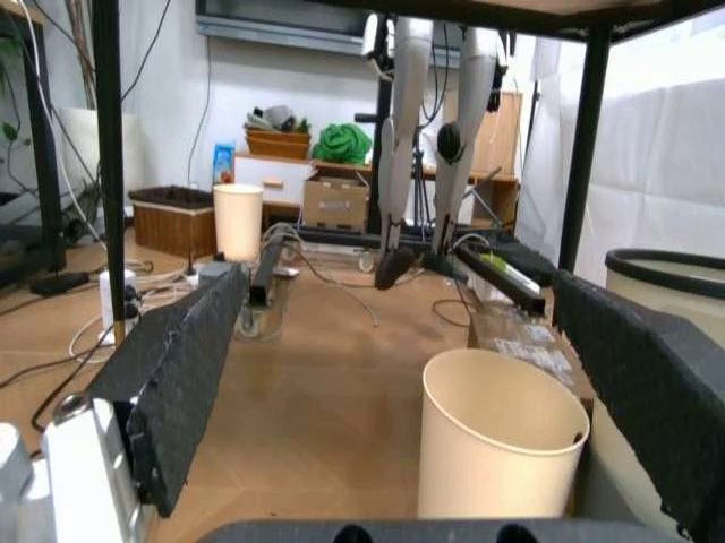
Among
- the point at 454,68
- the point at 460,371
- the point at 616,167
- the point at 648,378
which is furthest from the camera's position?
the point at 454,68

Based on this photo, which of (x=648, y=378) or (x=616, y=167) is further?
(x=616, y=167)

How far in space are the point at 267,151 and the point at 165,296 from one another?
1.08 metres

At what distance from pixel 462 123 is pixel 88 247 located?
1.86 m

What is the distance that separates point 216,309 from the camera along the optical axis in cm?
10.2

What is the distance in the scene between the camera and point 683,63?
1353 mm

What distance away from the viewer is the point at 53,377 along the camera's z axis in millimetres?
930

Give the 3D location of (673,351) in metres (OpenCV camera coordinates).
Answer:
(0.070, 0.014, 0.081)

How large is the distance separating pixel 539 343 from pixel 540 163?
166.7cm

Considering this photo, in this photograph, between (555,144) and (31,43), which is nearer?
(31,43)

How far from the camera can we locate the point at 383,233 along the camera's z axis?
1.21m

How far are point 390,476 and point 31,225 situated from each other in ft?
5.64

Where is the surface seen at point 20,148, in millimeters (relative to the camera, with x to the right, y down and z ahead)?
(-2154, -575, 2294)

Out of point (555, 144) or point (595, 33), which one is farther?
point (555, 144)

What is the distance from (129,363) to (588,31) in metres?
1.11

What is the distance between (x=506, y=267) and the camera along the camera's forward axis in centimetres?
198.7

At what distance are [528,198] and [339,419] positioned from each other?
6.373ft

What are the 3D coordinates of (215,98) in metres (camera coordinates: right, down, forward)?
(-0.981, -0.870, 2.468)

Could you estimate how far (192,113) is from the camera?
8.118 feet

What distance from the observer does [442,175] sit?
1.27 meters

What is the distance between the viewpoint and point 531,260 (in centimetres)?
208.1

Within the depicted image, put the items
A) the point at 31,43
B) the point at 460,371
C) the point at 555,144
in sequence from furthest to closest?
the point at 555,144 > the point at 31,43 > the point at 460,371

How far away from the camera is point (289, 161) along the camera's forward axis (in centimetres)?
225.9
